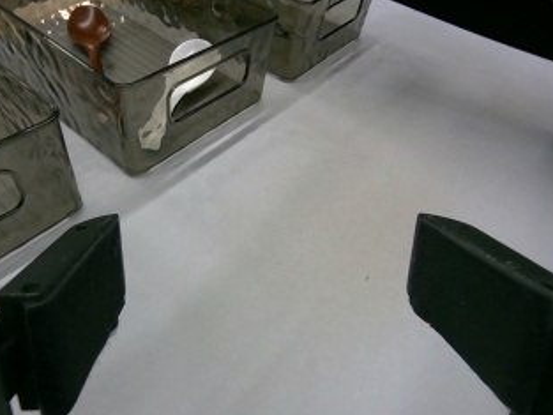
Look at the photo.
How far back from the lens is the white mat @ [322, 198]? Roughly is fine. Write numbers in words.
Twenty-nine centimetres

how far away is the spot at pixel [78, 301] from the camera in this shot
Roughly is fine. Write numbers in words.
Seven centimetres

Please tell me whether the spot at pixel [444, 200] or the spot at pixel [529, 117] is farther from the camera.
The spot at pixel [529, 117]

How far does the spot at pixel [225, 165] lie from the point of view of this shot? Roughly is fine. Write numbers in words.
Twenty-nine centimetres

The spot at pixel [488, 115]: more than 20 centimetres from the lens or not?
Yep

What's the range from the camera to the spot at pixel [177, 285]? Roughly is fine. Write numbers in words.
Twenty-two centimetres

